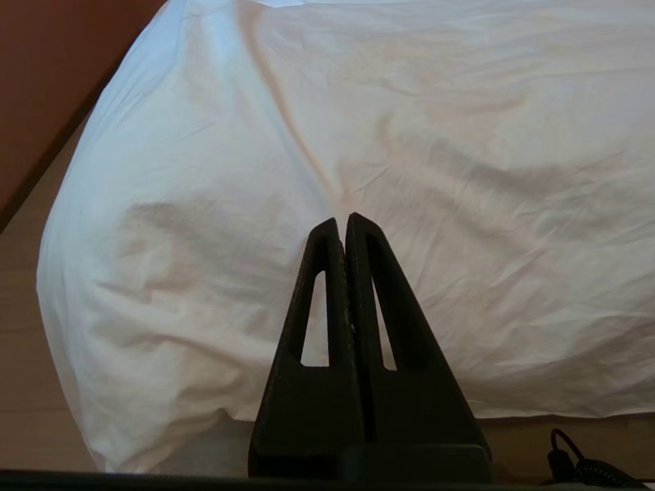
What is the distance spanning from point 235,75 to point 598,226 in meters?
0.331

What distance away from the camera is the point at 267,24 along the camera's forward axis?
51.3cm

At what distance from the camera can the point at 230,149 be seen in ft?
1.185

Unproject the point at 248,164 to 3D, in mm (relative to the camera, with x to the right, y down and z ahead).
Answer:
(-63, -65, 354)

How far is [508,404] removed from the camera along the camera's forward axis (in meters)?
0.396

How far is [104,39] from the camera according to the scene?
1811 millimetres

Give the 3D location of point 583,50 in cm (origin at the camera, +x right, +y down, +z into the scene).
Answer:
(24.9, -19.0, 44.6)

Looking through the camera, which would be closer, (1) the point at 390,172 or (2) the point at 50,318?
(1) the point at 390,172

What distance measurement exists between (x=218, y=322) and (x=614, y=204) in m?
0.324

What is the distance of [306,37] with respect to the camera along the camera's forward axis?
0.489 metres

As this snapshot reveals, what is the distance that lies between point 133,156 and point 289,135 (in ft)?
0.471

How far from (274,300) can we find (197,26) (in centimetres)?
33.4

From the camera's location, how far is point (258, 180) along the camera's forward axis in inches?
13.71

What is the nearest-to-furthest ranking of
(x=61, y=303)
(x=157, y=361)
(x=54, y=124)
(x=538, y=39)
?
(x=157, y=361) → (x=61, y=303) → (x=538, y=39) → (x=54, y=124)

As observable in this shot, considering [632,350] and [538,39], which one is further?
[538,39]

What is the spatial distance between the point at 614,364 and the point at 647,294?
0.221ft

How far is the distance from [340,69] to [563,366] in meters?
0.324

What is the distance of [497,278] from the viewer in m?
0.357

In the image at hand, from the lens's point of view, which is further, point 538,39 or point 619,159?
point 538,39

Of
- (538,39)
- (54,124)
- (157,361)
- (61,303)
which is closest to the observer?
(157,361)

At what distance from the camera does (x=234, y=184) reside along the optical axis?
1.149 ft

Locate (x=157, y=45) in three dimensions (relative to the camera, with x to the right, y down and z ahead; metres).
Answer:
(-0.187, -0.221, 0.483)

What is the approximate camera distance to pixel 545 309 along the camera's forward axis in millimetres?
357
